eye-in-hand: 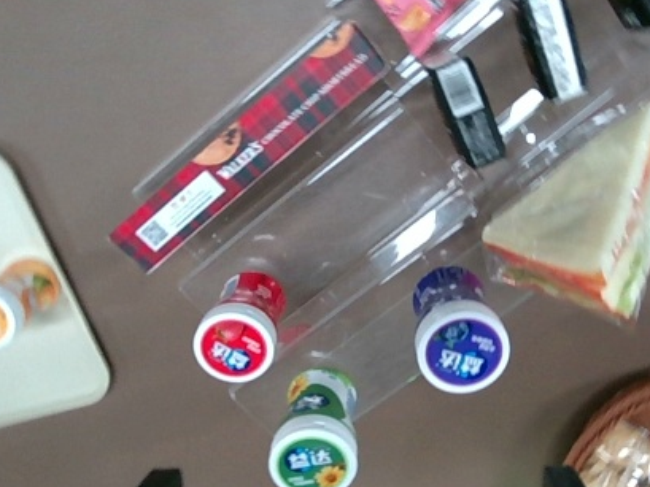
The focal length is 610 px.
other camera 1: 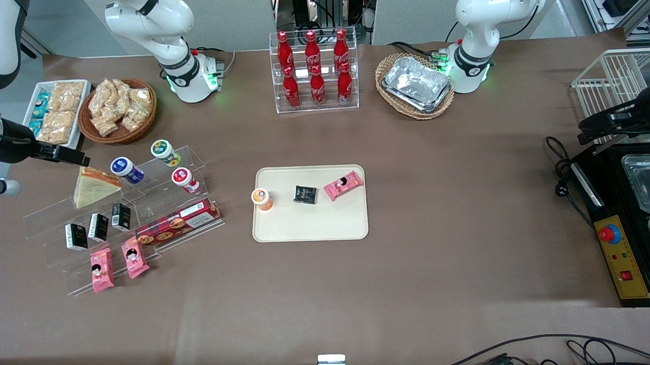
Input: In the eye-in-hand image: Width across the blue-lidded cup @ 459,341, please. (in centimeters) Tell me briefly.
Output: 5.3 cm wide.
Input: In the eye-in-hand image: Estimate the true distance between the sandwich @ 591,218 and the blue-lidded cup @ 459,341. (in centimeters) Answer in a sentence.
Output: That's roughly 10.3 cm.
